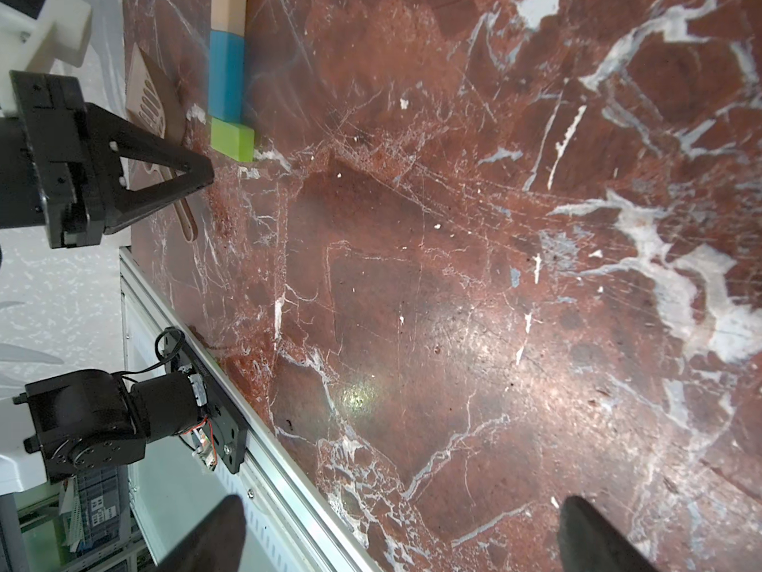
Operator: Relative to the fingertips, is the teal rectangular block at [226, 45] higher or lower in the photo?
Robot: higher
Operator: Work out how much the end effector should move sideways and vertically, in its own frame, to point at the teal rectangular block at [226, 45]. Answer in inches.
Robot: 5.4 inches to the left; 4.4 inches up
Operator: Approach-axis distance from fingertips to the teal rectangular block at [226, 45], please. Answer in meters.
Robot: approximately 0.283 meters
